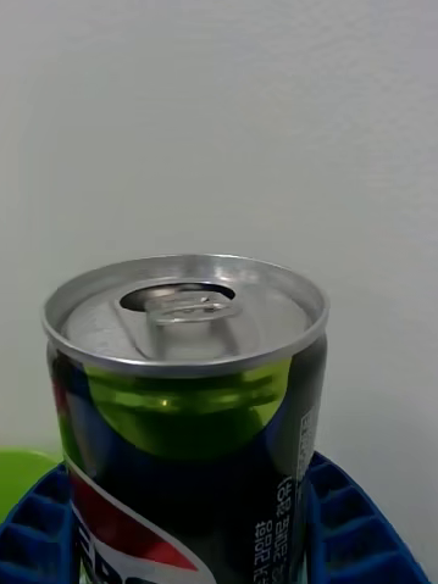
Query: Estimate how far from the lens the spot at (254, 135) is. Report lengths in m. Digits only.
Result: 0.198
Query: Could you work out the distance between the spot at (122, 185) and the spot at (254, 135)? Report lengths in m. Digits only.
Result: 0.070
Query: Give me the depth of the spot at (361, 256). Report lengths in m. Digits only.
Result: 0.195
